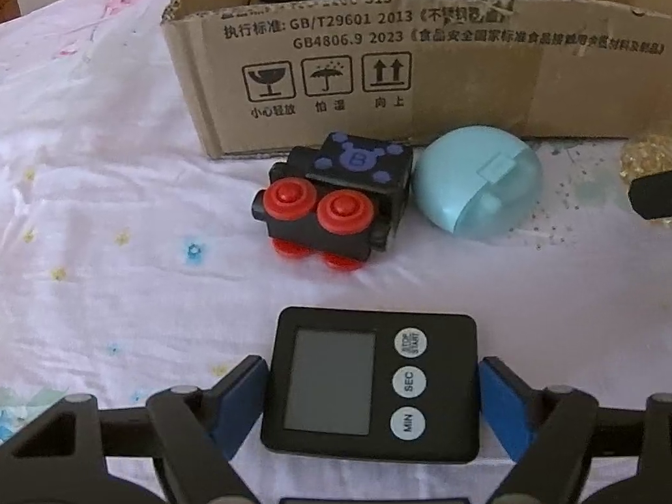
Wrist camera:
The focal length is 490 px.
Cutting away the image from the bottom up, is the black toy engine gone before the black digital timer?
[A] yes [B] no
[B]
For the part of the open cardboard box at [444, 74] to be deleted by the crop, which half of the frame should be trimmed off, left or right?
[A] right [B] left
[A]
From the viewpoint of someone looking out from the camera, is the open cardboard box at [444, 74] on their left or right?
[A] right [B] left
[A]
